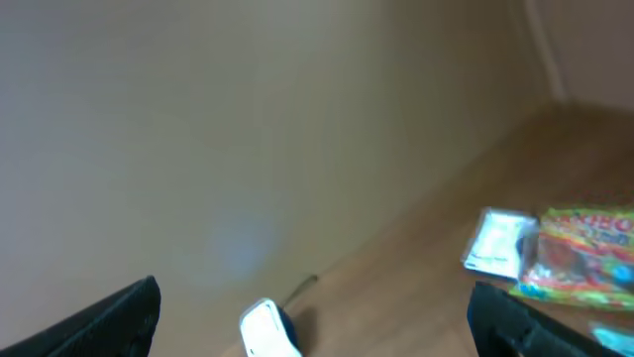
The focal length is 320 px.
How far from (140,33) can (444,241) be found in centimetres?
65.3

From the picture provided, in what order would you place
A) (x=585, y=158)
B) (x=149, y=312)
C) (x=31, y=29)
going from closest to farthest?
(x=149, y=312), (x=31, y=29), (x=585, y=158)

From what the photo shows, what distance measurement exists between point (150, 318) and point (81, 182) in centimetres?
62.5

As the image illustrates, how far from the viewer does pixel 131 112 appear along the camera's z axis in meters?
0.561

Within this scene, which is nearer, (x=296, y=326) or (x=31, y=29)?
(x=31, y=29)

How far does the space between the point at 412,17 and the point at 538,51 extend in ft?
0.968

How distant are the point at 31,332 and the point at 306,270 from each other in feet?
1.949

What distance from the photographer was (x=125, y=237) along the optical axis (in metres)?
0.638

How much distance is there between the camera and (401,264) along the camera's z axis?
642 millimetres

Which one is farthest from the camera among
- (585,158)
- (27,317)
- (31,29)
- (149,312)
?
(27,317)

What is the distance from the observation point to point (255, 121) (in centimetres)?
60.6

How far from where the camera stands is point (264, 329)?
631 mm

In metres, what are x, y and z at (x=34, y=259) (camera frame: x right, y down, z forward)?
(-0.543, 0.159, 0.617)

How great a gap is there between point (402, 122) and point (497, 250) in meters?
0.298

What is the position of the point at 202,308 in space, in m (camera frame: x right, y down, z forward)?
(-0.256, 0.302, 0.735)

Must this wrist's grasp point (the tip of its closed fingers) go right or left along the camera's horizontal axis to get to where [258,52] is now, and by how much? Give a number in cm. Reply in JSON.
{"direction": "left", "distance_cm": 9.8}

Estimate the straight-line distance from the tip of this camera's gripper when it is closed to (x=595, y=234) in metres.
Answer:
0.511

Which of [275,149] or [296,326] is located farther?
[296,326]

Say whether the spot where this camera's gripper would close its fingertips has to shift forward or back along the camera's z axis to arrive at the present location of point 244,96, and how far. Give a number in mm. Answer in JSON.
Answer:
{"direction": "forward", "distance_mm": 492}

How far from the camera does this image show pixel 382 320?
0.571 m

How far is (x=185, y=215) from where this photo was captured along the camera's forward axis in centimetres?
64.6

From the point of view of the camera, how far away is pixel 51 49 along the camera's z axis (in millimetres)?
505

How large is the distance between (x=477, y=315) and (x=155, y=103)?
59.9cm

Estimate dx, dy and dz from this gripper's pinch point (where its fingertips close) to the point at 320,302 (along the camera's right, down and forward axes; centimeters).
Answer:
(1.5, 23.9, 60.6)

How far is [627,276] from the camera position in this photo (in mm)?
393

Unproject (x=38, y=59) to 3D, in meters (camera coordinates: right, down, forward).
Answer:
(-0.439, -0.188, 0.506)

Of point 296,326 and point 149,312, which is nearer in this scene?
point 149,312
